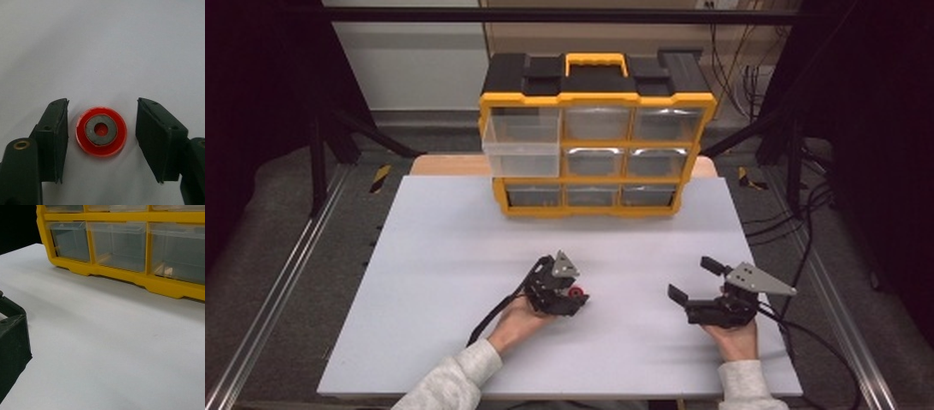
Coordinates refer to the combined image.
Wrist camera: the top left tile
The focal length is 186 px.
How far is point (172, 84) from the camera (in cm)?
12.7
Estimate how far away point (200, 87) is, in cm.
12.6
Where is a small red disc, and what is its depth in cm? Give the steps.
Position in the image: (101, 151)
Edge pixels: (76, 131), (126, 131)
Apparent size = 126 − 76 = 50 px
Real size ≈ 2.8 cm
Depth = focal length × real size / apparent size = 186 × 2.8 / 50 = 10.4 cm
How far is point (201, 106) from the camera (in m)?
0.120
